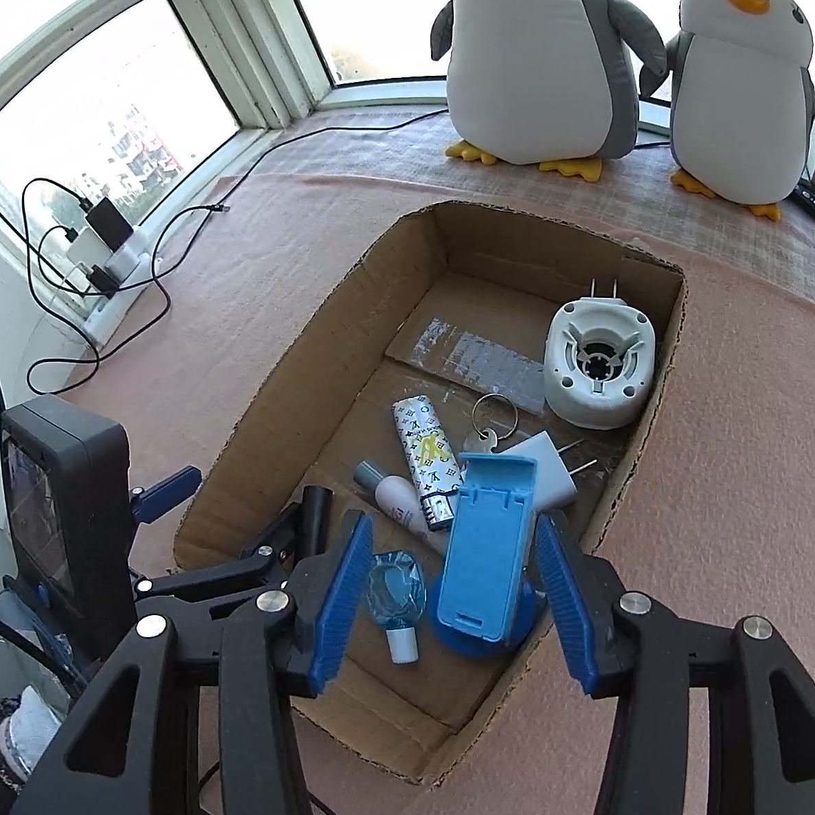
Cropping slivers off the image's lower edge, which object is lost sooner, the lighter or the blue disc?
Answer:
the blue disc
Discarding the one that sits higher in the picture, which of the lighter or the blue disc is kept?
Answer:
the blue disc
